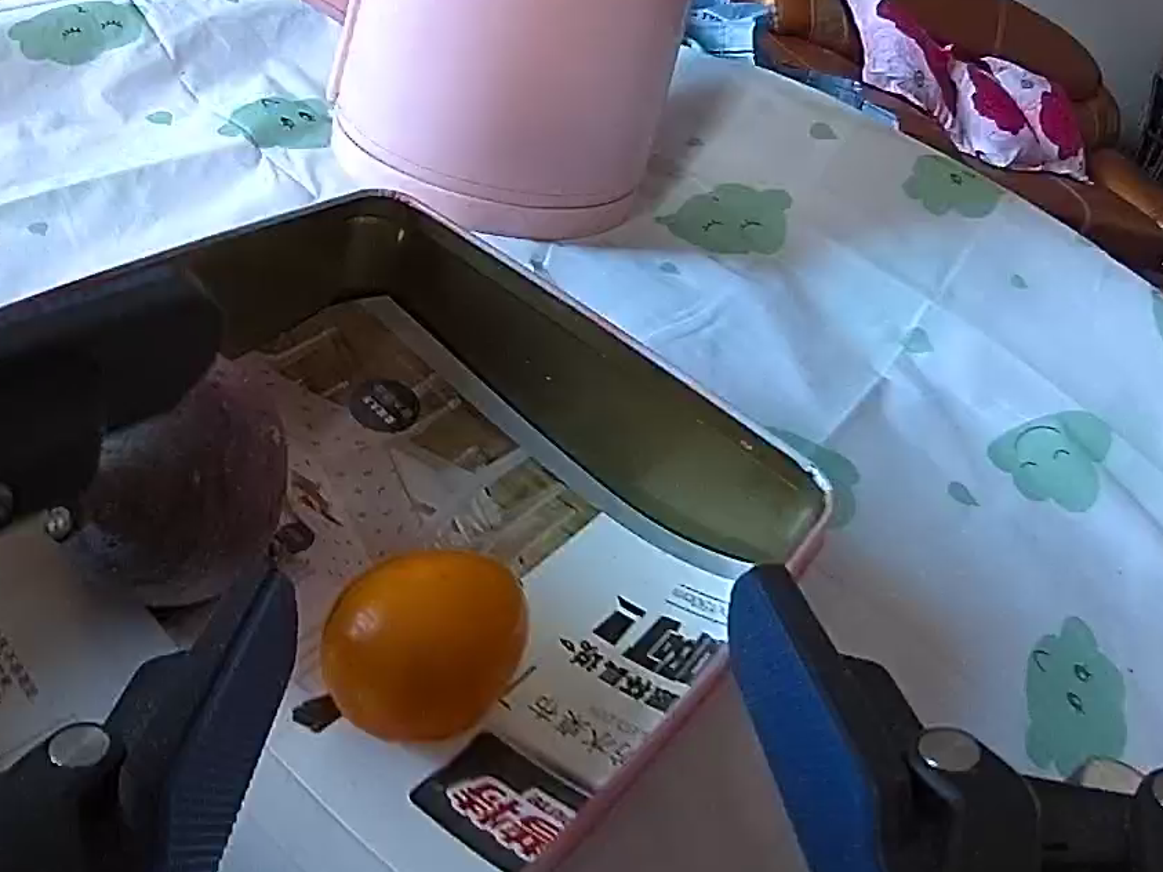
What's the distance to the orange at (424, 645) from the camera position? (in centimeters) No need to be exact. Don't use digits. fourteen centimetres
The orange at (424, 645): how wide? (in centimeters) No need to be exact. Don't use digits. four centimetres
